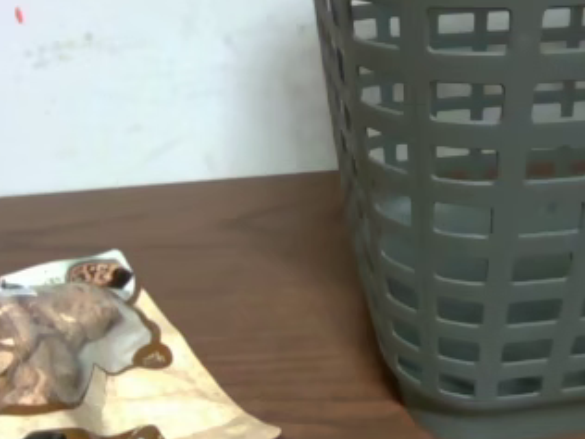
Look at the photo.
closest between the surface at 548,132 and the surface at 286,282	the surface at 548,132
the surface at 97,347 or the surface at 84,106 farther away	the surface at 84,106
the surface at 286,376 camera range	36.0 centimetres
